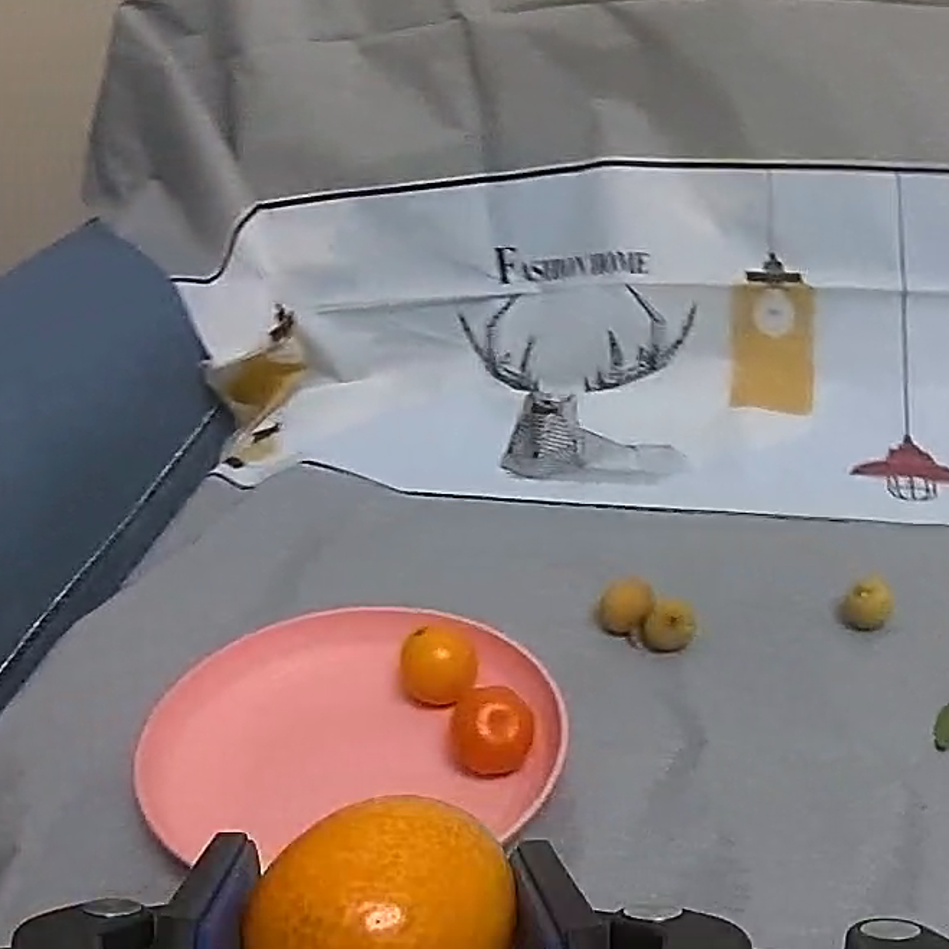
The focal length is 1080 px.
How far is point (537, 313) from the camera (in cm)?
78.9
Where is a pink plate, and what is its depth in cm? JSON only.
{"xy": [294, 722], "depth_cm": 53.8}
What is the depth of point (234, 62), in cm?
76.1
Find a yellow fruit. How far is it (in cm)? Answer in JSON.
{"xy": [630, 598], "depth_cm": 56.8}
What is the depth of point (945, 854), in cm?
40.5
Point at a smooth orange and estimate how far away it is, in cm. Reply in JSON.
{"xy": [382, 922], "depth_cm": 11.5}
